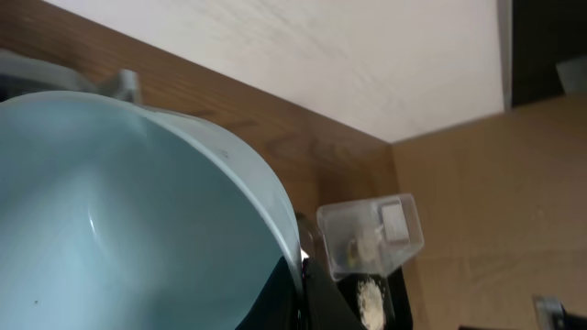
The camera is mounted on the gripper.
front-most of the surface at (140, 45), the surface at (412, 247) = the surface at (140, 45)
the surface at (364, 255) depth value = 0.591 m
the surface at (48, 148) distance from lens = 0.101 m
